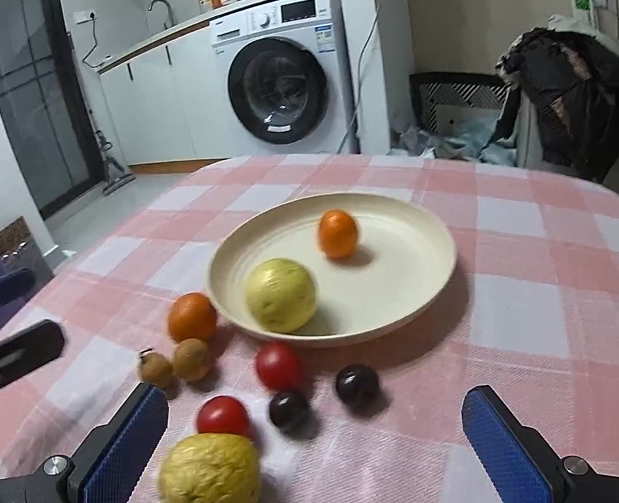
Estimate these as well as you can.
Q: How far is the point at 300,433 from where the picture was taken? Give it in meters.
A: Close to 0.179 meters.
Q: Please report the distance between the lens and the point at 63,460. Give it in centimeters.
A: It's 5.9 centimeters away.
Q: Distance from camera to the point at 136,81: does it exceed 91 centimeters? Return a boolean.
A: true
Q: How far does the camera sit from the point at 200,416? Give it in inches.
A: Looks like 6.7 inches.
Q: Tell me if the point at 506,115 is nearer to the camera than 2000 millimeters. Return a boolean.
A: true
